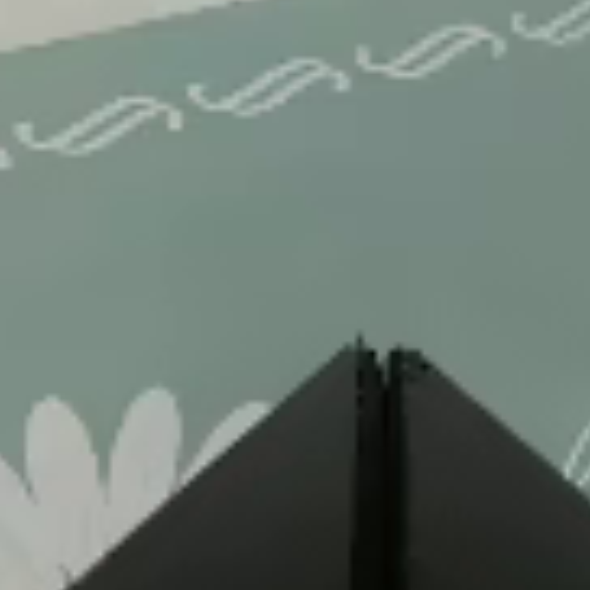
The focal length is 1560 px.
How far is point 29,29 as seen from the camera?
0.994ft

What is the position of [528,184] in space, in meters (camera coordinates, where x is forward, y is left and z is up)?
(0.338, -0.051, 0.024)

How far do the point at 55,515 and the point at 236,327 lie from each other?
5.4 centimetres

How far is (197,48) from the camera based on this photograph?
1.023ft

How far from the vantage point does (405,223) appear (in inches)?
13.12

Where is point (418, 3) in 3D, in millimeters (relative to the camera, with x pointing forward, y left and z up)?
(320, -25, 61)

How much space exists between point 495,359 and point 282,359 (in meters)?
0.05

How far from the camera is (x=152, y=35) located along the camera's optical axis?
1.014 feet

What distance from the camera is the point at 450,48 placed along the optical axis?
32.4cm

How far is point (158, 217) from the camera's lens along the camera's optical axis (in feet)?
1.05

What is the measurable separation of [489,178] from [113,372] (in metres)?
0.09

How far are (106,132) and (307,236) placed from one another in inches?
1.88

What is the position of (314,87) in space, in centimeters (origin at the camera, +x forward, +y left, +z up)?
(32.0, -0.4, 4.3)

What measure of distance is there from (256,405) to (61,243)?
5.5cm

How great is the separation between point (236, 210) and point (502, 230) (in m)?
0.06

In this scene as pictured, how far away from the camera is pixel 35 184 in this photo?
312 mm

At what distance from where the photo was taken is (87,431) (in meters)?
0.33

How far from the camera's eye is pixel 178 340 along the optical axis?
0.33 metres
